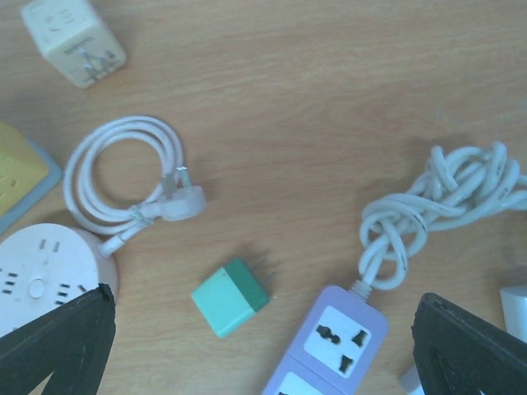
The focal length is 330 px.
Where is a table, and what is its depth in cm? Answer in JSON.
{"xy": [329, 99], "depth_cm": 28.7}
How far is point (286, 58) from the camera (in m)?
0.30
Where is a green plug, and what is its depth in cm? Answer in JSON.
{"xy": [231, 299], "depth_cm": 22.7}
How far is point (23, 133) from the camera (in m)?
0.31
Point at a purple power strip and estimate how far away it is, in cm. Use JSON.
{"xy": [329, 346], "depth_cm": 21.0}
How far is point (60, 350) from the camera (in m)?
0.07
